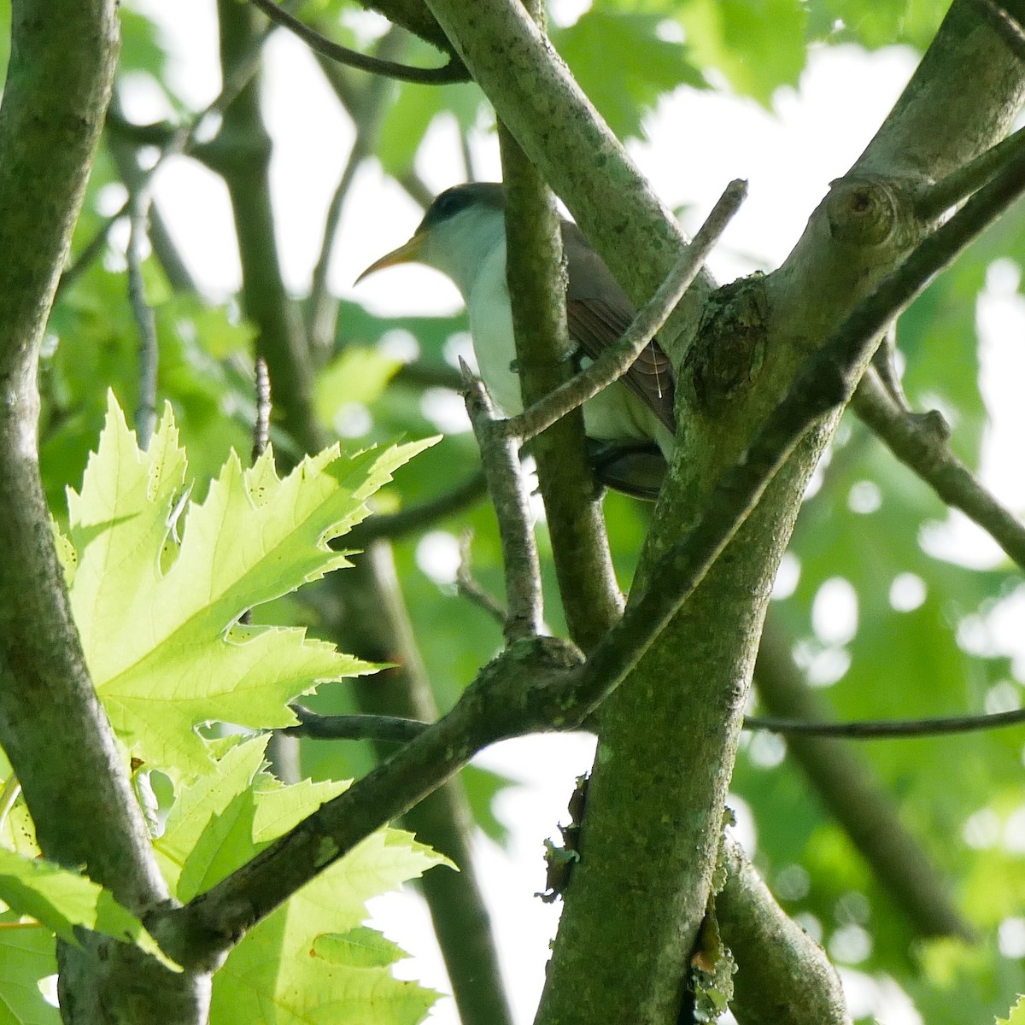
depth from camera for the bird near <589, 323>
Answer in mm. Just the number. 683
